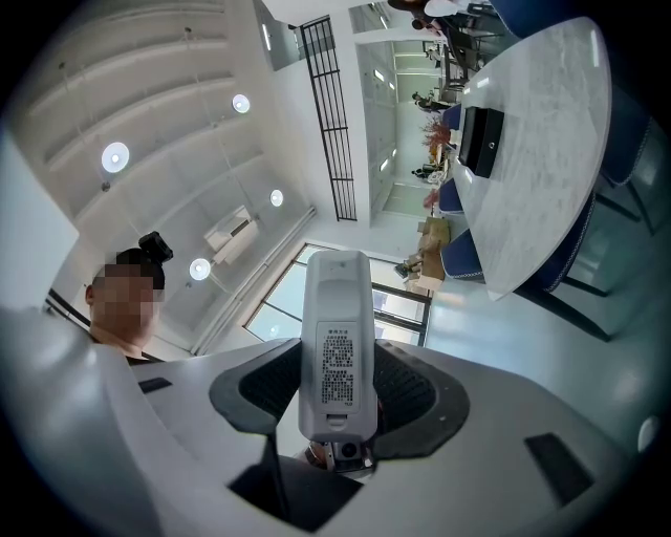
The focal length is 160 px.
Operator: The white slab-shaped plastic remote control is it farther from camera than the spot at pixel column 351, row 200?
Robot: no
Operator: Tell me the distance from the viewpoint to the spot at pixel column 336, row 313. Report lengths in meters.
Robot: 0.10 meters
